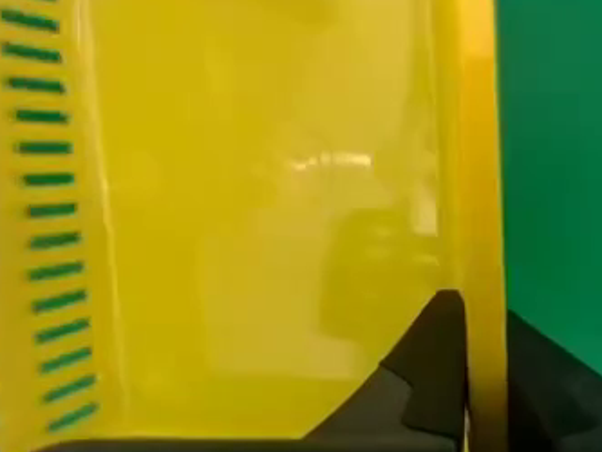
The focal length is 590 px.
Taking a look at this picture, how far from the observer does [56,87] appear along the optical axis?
18.7 cm

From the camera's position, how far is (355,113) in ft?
0.56

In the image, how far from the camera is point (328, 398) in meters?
0.18

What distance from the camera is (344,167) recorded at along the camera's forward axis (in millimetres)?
172

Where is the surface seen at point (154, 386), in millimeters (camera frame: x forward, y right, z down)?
(194, -44, 50)

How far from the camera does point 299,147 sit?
0.18m

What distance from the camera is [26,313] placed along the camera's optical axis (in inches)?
6.84

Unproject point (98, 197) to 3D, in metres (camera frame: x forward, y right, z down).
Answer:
(0.195, -0.061, -0.009)

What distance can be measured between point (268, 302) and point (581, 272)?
0.302 feet

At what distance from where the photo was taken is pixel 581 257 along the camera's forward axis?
0.15m

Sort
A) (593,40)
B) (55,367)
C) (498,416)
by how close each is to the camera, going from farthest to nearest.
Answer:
(55,367) > (593,40) > (498,416)

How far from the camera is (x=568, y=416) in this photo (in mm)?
57

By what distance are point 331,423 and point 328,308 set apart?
0.371ft

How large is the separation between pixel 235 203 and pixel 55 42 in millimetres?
70

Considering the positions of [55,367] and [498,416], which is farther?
[55,367]

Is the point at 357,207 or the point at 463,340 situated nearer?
the point at 463,340

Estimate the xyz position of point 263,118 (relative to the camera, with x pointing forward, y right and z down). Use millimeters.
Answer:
(178, -10, -32)

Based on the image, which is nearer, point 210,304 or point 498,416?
point 498,416

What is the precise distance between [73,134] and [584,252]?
0.504 feet

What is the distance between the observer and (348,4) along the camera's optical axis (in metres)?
0.17

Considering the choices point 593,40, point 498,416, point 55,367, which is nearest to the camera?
point 498,416

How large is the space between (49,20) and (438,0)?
0.371ft
